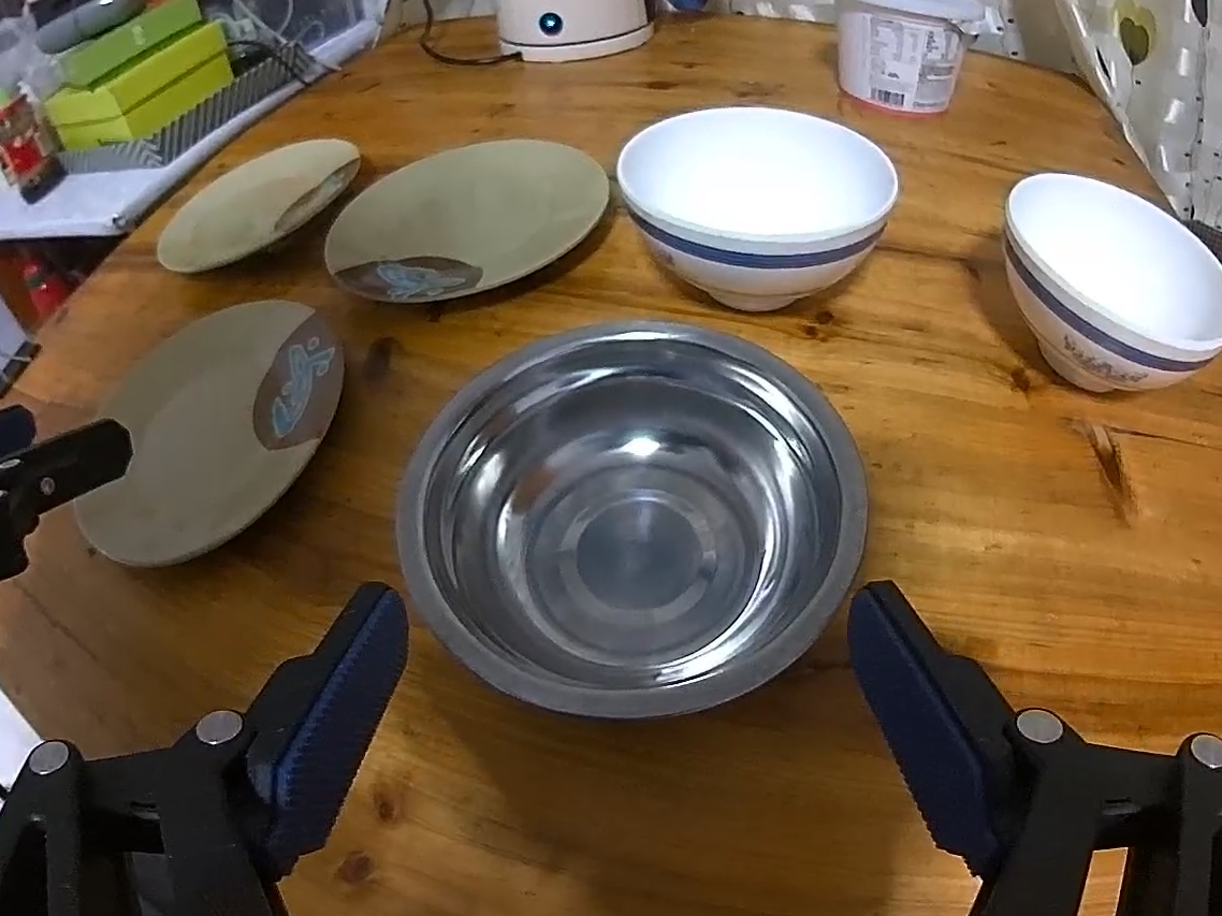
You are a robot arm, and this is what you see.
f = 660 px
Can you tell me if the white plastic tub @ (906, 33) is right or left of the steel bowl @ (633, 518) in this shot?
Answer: right
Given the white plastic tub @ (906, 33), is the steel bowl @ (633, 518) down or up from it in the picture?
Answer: down
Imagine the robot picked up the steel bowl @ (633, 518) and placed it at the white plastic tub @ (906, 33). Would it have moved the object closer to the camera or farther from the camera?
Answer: farther
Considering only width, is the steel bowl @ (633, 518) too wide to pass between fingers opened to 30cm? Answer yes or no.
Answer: No.
